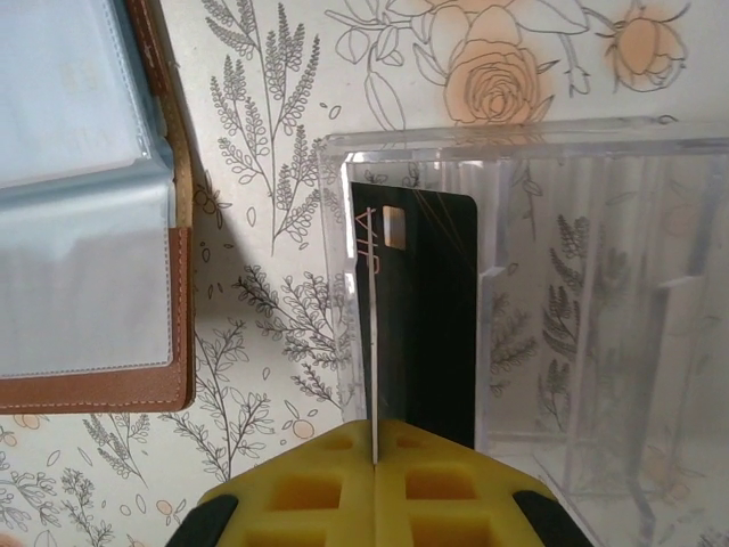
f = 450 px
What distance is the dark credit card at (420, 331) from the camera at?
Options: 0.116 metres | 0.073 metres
0.116 metres
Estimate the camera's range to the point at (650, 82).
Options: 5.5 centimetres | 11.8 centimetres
11.8 centimetres
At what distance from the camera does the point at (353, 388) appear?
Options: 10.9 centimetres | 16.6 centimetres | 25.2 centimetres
16.6 centimetres
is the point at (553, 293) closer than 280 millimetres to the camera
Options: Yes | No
Yes
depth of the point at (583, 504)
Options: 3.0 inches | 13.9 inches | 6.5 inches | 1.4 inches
6.5 inches
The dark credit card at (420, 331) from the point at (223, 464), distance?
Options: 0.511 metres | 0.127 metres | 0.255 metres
0.127 metres
